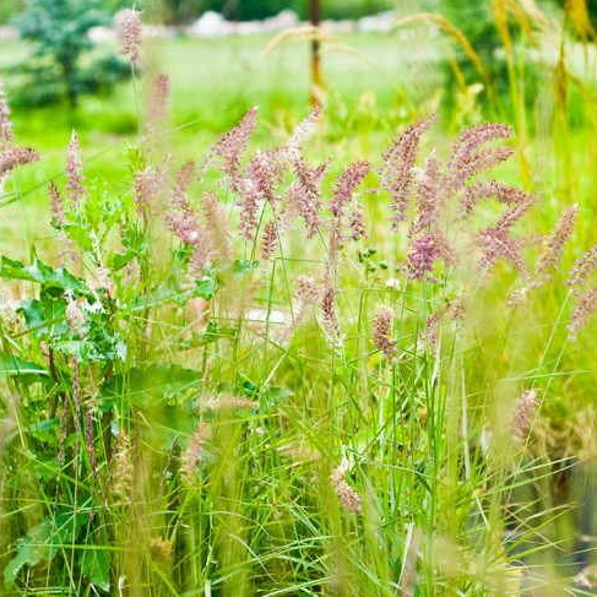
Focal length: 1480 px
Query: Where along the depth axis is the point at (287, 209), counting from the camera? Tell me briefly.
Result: Estimated at 1.32 meters.
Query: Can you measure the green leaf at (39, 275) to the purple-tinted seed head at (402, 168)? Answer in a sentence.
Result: My estimate is 0.34 meters.
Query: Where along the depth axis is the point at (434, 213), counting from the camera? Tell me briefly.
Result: Roughly 1.24 meters.
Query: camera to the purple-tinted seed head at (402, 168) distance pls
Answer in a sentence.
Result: The depth is 1.27 meters.
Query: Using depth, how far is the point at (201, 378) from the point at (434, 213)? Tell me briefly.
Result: 0.28 meters or so.
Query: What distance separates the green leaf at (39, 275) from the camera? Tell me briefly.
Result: Depth: 1.31 meters.
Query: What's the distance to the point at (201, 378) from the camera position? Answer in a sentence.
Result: I'd estimate 1.35 meters.
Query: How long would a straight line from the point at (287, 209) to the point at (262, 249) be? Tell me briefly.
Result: About 0.04 meters.
